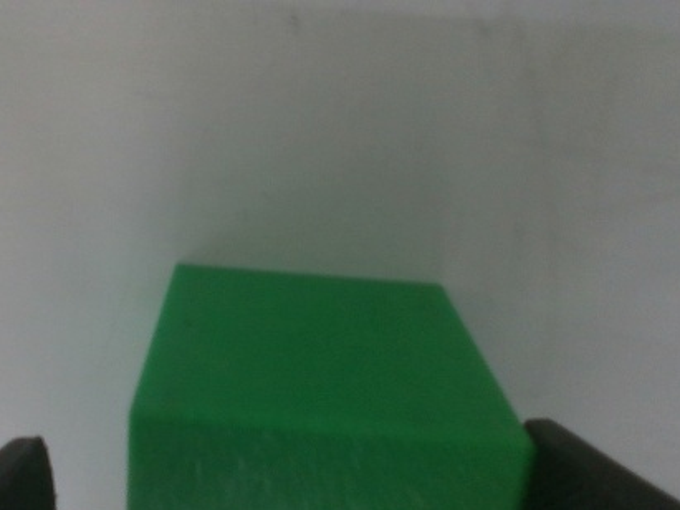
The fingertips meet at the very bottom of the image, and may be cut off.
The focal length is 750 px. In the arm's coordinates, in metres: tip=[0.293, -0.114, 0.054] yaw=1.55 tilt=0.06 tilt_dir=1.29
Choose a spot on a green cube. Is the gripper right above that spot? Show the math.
Green cube: pixel (323, 433)
Going straight down, the gripper lands at: (289, 493)
Offset right in the picture ≈ 0.004 m
Offset up in the picture ≈ 0.021 m
Picture right, in the arm's axes = (cos(yaw), sin(yaw)) = (cos(1.55), sin(1.55)) = (0.021, 1.000)
Picture up, in the arm's axes = (-sin(yaw), cos(yaw)) = (-1.000, 0.021)
Move = offset right × picture right + offset up × picture up = 0.004 × (0.021, 1.000) + 0.021 × (-1.000, 0.021) = (-0.021, 0.004) m
New position = tip + move = (0.293, -0.114) + (-0.021, 0.004) = (0.272, -0.110) m
Distance to move = √((-0.021)² + 0.004²) = 0.021 m
Lined up (within 0.02 m)? 0.021 ≥ 0.02, so no
